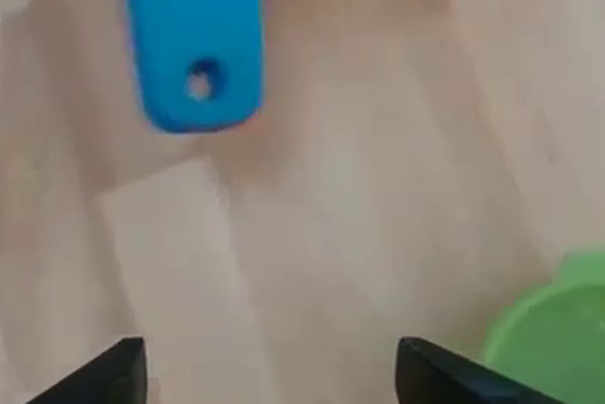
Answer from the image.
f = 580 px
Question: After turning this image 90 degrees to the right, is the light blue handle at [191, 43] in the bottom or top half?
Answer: top

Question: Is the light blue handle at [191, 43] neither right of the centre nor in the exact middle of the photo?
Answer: yes

